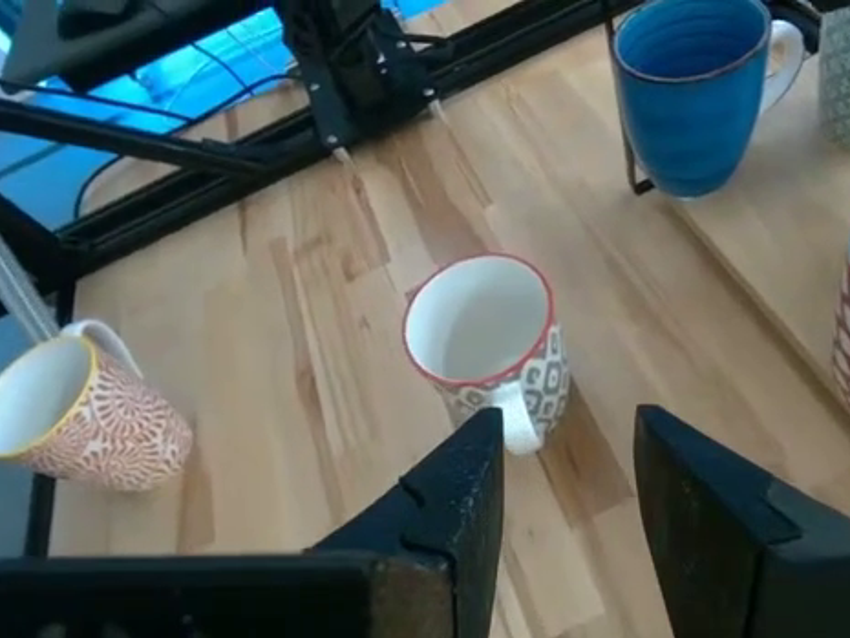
In a photo editor, should I drag the blue mug at 693,44 left or right to bring it horizontally closer to the orange-patterned mug at 72,419?
Answer:
Left.
In a coordinate system for this image where y increases upward, would the orange-patterned mug at 72,419 get a higher y value than the blue mug at 693,44?
Answer:
No.
After the wrist spins the camera half a turn around its viewing axis, where would the blue mug at 693,44 be relative to the grey-patterned mug at 481,331: left or right?
Answer:
Left.
If the camera pans right, will the orange-patterned mug at 72,419 drift toward the middle of the frame?
Answer:
No.
